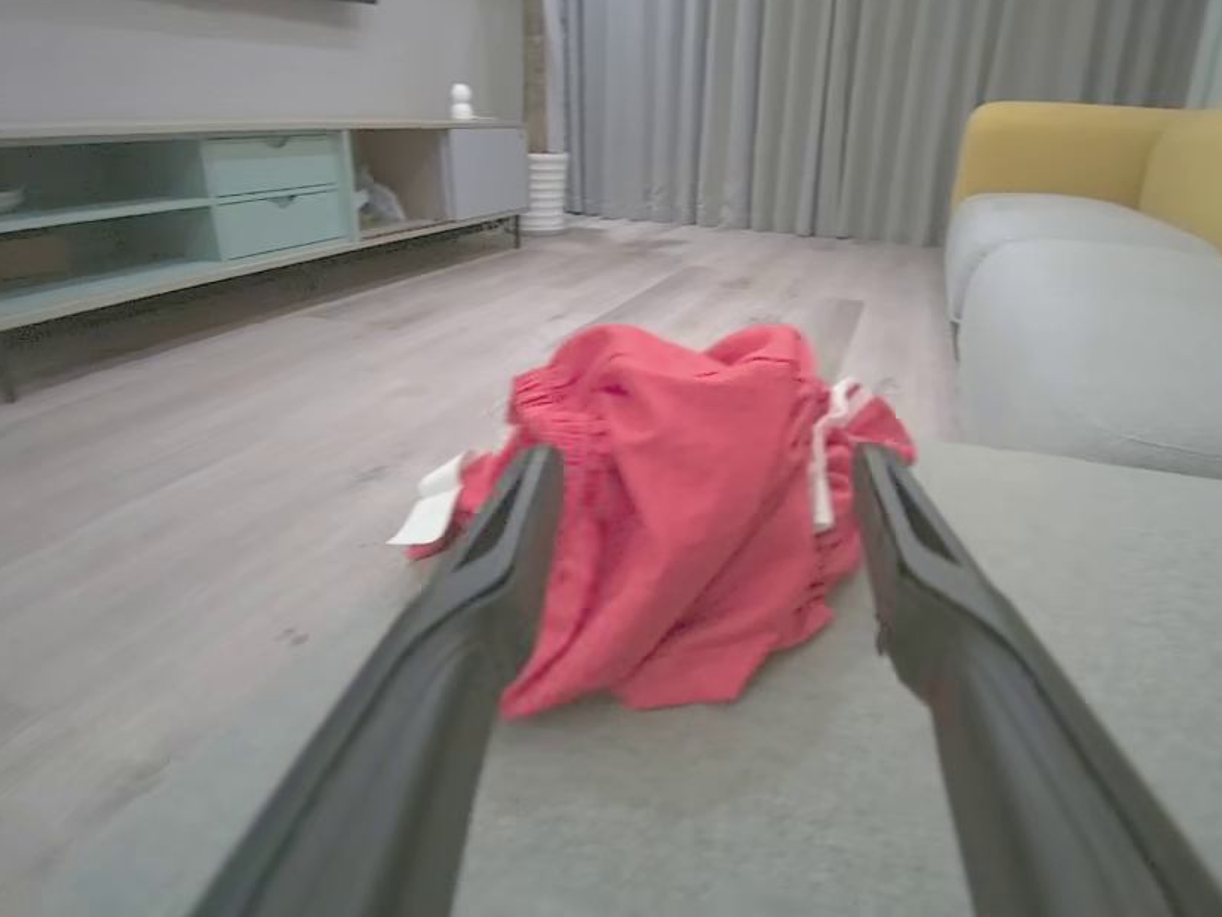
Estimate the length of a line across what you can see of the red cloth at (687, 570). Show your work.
Real size ~ 12.7 cm
Opposite edges: (672, 344), (697, 701)
Size in pixels = sqrt((697 - 672)**2 + (701 - 344)**2) = 358 px
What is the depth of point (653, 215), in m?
3.89
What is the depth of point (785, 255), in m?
3.11
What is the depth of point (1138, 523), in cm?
37.4
